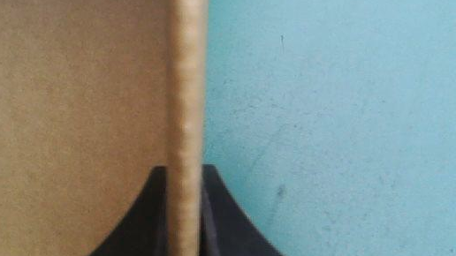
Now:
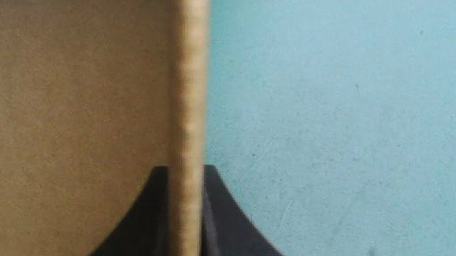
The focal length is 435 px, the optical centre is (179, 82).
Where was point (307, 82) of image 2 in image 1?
[235, 34]
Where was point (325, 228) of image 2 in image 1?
[240, 169]
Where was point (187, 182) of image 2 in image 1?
moved
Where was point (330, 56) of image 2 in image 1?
[259, 7]
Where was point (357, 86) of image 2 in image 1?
[281, 35]
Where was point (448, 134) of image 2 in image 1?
[364, 78]
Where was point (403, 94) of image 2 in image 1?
[325, 41]
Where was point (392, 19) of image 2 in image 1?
out of view
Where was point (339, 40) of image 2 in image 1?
out of view
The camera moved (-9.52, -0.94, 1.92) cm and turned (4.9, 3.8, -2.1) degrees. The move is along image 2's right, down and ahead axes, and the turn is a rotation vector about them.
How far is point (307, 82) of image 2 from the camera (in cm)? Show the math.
In image 1: (235, 34)
Lens distortion: small
Corrected for the turn = (235, 34) rotated by (-4.9, -3.8, 2.1) degrees = (207, 73)
Parallax in x = 207 − 307 = -100 px
Pixels from centre = 207 − 179 = 28 px
Depth = (focal length × move right − pixels from centre × move ahead) ÷ parallax = (435 × (-9.52) − 28 × 1.92) ÷ (-100) = (-4141.2 − 53.76) ÷ (-100) = -4194.96 ÷ (-100) = 41.9 cm
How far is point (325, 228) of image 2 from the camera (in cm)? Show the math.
In image 1: (240, 169)
Lens distortion: small
Corrected for the turn = (240, 169) rotated by (-4.9, -3.8, 2.1) degrees = (208, 209)
Parallax in x = 208 − 325 = -117 px
Pixels from centre = 208 − 179 = 29 px
Depth = (focal length × move right − pixels from centre × move ahead) ÷ parallax = (435 × (-9.52) − 29 × 1.92) ÷ (-117) = (-4141.2 − 55.68) ÷ (-117) = -4196.88 ÷ (-117) = 35.9 cm
